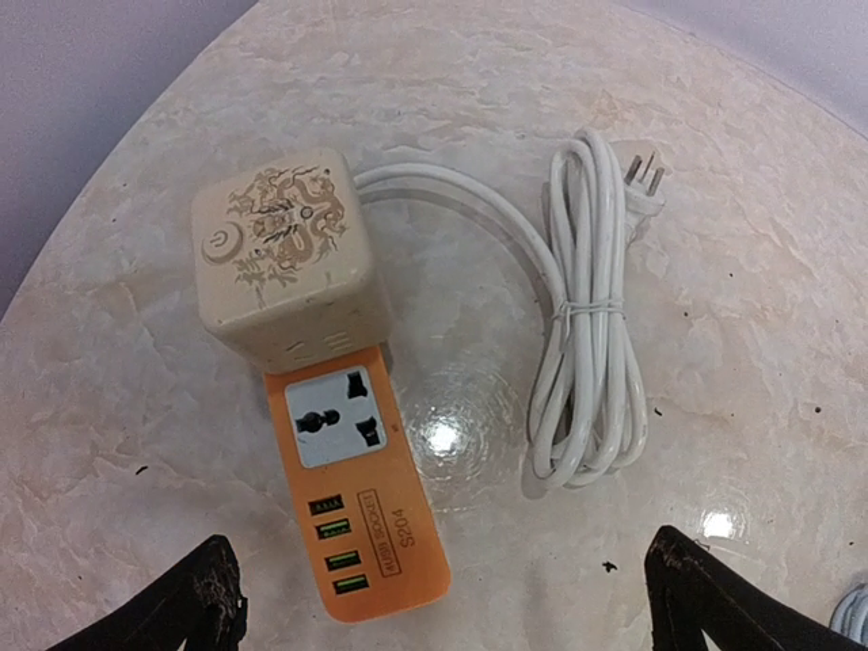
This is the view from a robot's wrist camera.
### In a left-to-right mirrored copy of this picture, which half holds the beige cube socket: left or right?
right

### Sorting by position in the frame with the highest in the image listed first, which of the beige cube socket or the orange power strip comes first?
the beige cube socket

